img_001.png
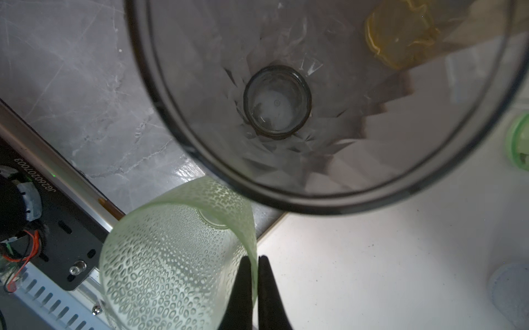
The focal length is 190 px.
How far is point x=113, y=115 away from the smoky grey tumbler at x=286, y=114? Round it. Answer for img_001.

Just about 6 in.

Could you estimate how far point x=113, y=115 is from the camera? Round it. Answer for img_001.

7 in from the camera.

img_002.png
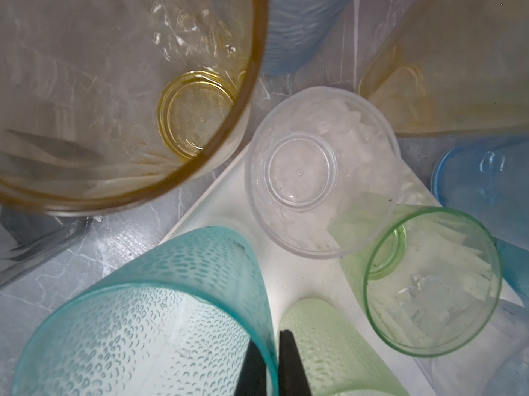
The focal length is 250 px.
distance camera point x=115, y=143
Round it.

About 8 in.

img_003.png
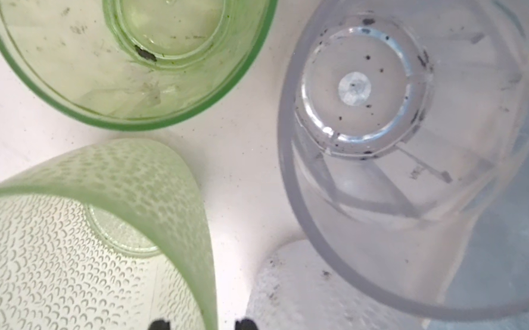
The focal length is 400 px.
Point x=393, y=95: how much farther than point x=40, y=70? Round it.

Something like 3 in.

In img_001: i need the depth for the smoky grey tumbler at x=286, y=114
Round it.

Estimated at 7 in.

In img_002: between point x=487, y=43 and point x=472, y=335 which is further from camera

The farther one is point x=472, y=335.

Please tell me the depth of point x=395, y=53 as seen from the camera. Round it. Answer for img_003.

I'd estimate 7 in.

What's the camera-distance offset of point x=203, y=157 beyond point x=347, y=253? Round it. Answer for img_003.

3 in.

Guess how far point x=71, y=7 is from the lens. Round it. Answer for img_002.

About 7 in from the camera.

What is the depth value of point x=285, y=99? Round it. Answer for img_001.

Its depth is about 7 in.

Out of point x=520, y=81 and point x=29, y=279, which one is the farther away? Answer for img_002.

Point x=29, y=279, it's more distant.

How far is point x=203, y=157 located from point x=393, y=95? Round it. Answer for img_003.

approx 3 in

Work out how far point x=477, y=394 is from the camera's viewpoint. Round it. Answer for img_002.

The depth is 5 in.

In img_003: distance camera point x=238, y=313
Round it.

I'd say 8 in.

